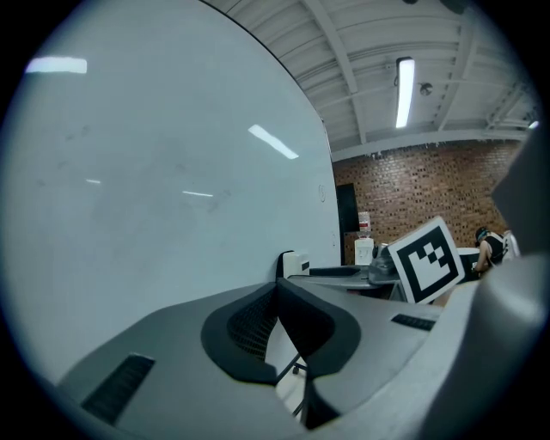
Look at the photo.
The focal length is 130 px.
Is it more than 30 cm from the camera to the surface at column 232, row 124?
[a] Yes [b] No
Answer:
b
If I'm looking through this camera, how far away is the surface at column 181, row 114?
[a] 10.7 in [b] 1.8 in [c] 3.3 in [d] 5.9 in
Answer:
c
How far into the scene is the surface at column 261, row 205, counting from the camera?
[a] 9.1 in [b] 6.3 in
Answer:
b
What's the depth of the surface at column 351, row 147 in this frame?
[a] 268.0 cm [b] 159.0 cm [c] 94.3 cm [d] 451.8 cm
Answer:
b
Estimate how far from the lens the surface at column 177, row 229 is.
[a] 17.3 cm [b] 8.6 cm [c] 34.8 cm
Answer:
b
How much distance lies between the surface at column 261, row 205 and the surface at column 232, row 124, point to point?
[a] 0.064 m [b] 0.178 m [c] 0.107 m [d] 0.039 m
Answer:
c
